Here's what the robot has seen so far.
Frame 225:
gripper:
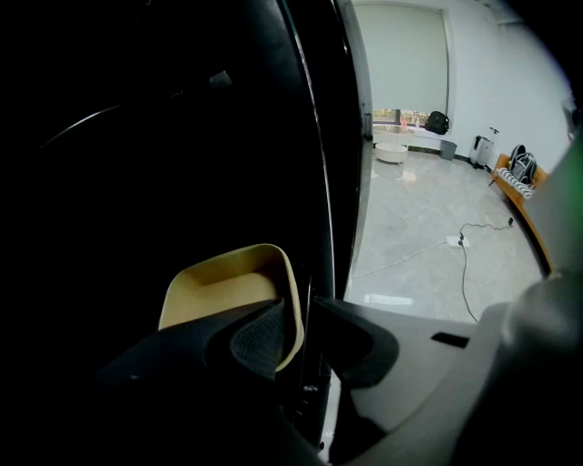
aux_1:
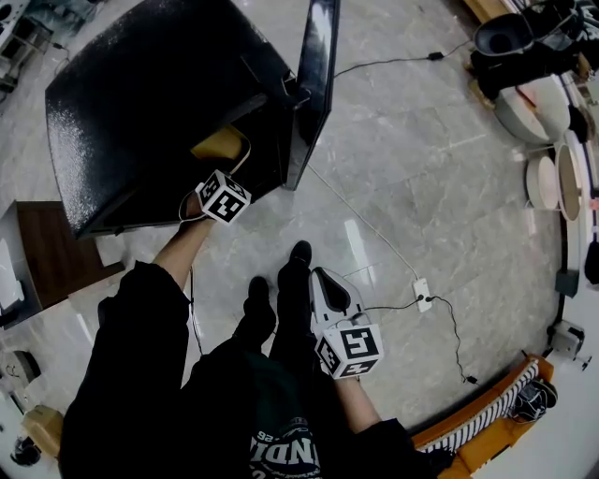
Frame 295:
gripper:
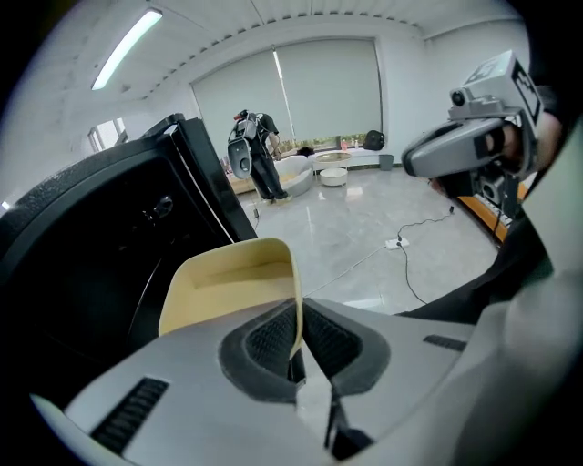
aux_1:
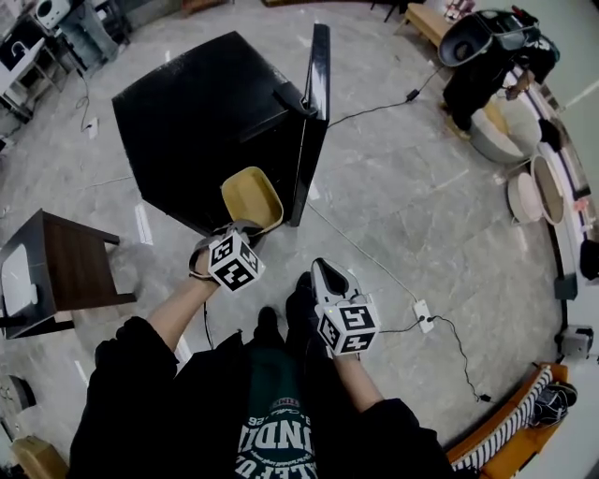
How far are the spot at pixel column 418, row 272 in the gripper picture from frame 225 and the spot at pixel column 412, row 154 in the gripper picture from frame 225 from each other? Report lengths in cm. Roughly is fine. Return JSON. {"result_cm": 219}
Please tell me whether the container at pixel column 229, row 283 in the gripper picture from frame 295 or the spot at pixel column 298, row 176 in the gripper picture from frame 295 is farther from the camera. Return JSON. {"result": "spot at pixel column 298, row 176 in the gripper picture from frame 295"}
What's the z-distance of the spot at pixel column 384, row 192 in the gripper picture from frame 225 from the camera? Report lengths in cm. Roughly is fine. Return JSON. {"result_cm": 124}
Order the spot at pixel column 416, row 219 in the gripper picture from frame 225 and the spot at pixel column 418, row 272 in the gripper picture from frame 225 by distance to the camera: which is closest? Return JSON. {"result": "spot at pixel column 418, row 272 in the gripper picture from frame 225"}
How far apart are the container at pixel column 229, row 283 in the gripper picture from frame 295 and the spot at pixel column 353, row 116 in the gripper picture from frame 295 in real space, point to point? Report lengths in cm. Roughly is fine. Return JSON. {"result_cm": 319}
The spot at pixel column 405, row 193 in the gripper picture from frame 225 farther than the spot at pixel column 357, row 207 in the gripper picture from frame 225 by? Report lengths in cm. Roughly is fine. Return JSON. {"result_cm": 100}
